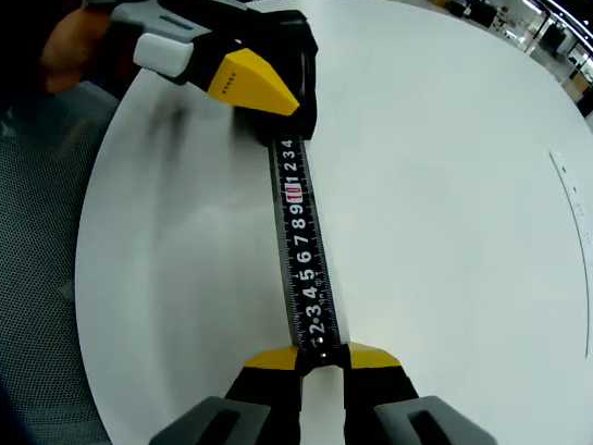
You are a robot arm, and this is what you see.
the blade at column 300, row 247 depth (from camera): 118 mm
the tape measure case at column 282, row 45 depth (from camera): 106 mm
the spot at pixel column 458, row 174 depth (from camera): 152 mm
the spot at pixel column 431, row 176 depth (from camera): 152 mm
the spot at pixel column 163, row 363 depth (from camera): 120 mm
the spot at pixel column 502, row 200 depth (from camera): 143 mm
